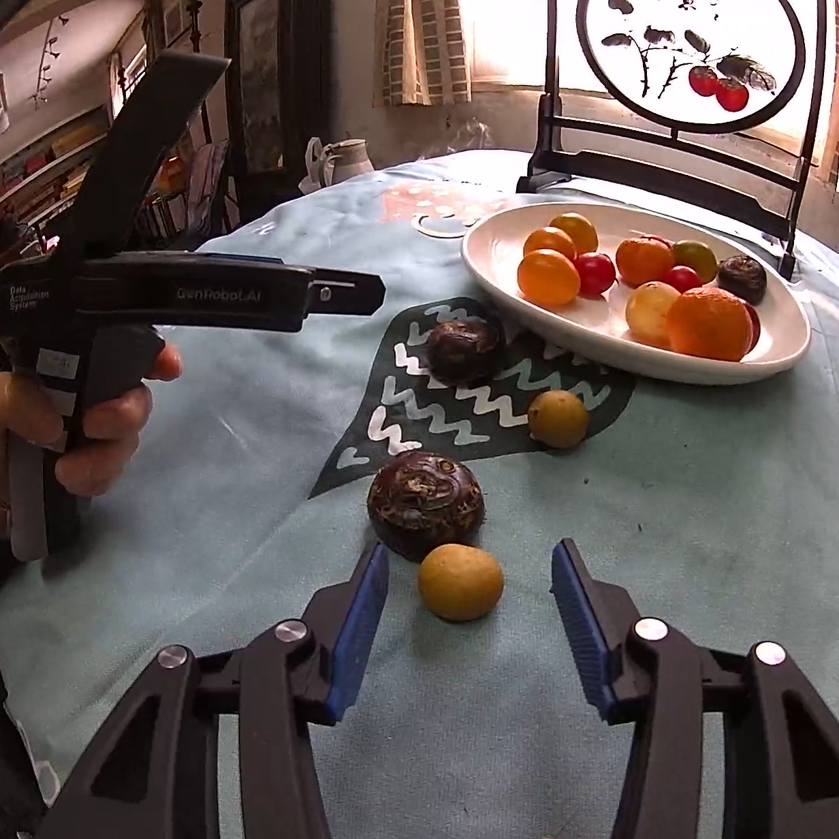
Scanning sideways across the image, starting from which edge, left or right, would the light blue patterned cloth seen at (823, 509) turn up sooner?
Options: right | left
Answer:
right
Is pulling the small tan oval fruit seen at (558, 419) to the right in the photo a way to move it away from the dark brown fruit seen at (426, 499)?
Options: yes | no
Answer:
yes
